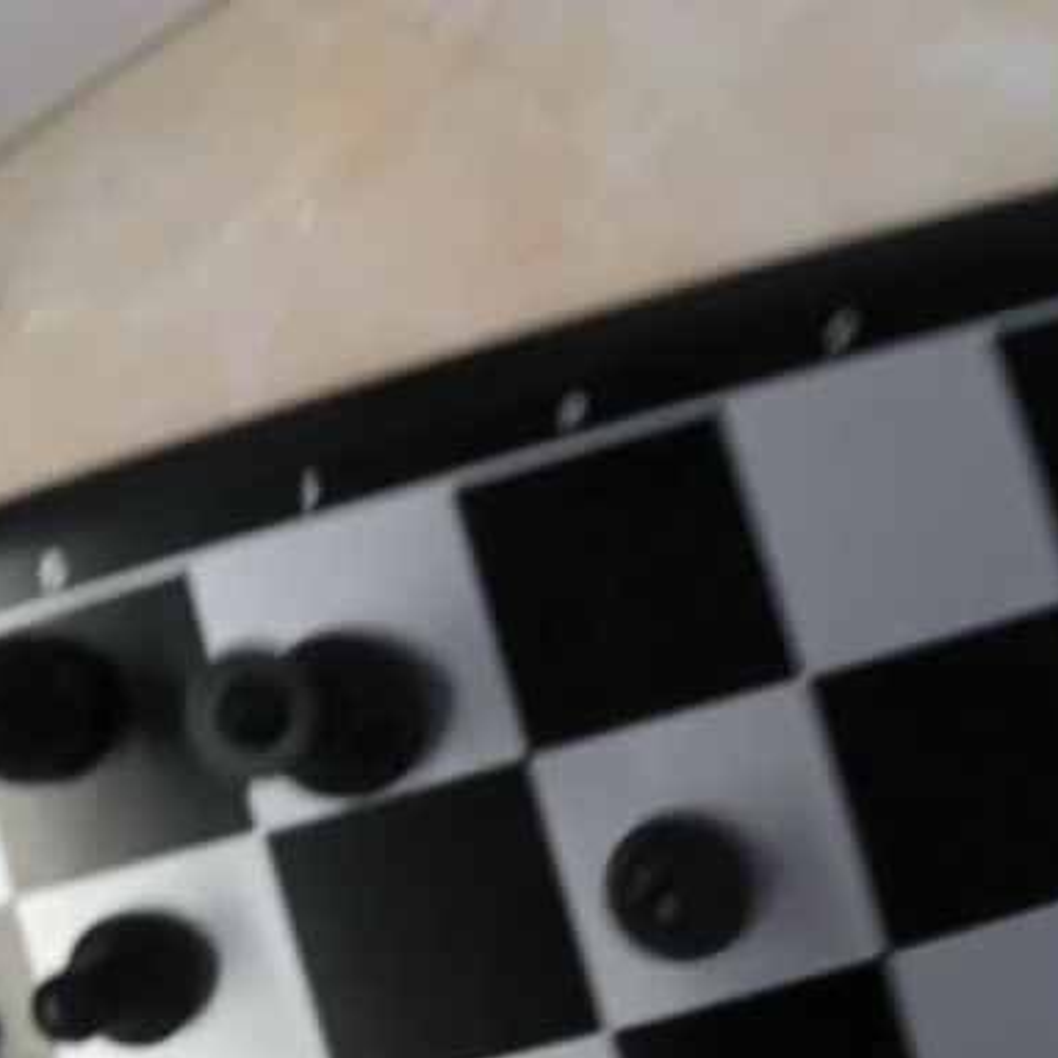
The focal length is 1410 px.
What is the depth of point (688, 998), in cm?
15.1
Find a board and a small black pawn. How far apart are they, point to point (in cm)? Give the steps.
Board: at (951, 560), depth ≈ 15.1 cm
Small black pawn: at (139, 976), depth ≈ 15.0 cm
Gap in the image plane ≈ 10.0 cm
Depth gap = 15.1 - 15.0 = 0.1 cm
Straight-line distance = √(gap in the image plane² + depth gap²) = √(10.0² + 0.1²) = 10.0 cm
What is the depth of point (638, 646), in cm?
15.4
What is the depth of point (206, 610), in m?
0.159
